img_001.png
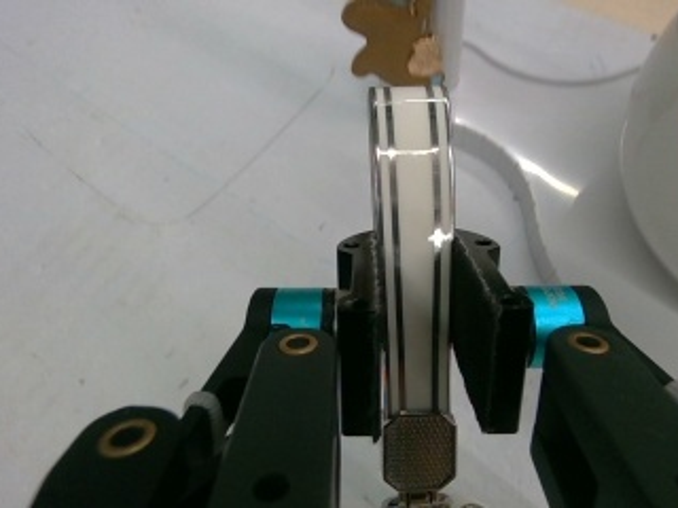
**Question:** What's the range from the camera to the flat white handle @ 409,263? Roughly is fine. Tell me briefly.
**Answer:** Its depth is about 0.09 meters.

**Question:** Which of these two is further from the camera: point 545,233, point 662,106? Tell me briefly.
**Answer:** Point 545,233, it's more distant.

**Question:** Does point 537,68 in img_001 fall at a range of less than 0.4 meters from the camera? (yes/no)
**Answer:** yes

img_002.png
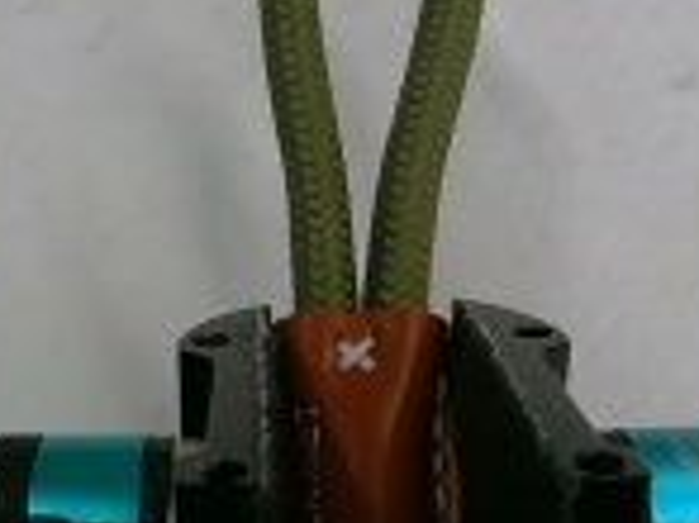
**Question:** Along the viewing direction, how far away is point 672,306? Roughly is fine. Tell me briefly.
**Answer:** Close to 0.15 meters.

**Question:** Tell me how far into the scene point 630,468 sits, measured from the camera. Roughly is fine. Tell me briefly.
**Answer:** Point 630,468 sits about 0.08 meters away.

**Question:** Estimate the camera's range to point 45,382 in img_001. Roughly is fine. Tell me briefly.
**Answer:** 0.20 meters, roughly.

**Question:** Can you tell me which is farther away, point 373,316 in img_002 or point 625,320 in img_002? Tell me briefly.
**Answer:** Point 625,320 in img_002, it's more distant.

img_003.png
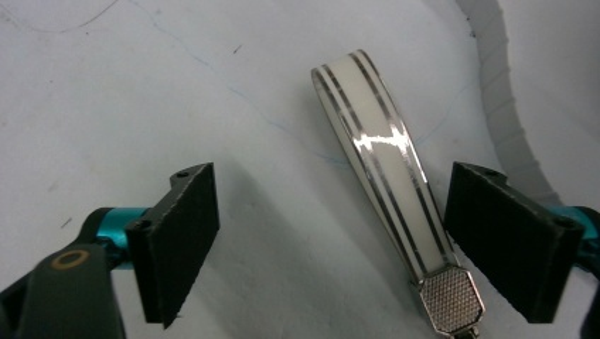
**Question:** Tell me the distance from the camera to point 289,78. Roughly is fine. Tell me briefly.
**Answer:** Looks like 0.11 meters.

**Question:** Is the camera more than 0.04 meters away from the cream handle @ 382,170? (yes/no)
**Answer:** yes

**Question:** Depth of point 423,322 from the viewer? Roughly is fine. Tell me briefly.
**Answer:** Roughly 0.10 meters.

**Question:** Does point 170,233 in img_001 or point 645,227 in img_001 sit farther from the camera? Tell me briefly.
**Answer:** Looks like point 170,233 in img_001.

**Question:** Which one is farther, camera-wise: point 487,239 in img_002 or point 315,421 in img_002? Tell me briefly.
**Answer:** Point 487,239 in img_002 sits farther back.

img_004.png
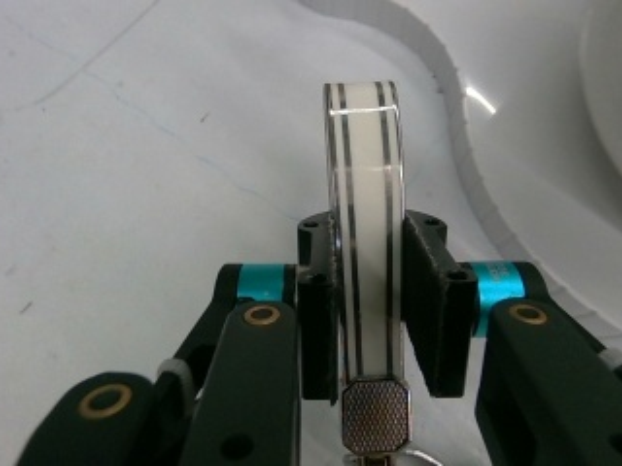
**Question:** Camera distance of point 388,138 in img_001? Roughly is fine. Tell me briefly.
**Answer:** I'd estimate 0.09 meters.

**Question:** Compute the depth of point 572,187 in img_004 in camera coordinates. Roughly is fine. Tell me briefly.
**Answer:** 0.13 meters from the camera.

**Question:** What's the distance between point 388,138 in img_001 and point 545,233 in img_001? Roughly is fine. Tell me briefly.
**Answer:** Close to 0.12 meters.

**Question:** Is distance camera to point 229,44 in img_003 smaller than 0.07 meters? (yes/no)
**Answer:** no

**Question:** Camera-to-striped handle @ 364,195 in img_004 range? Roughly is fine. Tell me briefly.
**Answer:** 0.09 meters, roughly.

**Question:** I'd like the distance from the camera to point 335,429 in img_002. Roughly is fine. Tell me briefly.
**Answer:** 0.10 meters or so.

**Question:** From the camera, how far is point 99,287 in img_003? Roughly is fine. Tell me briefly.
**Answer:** Estimated at 0.05 meters.

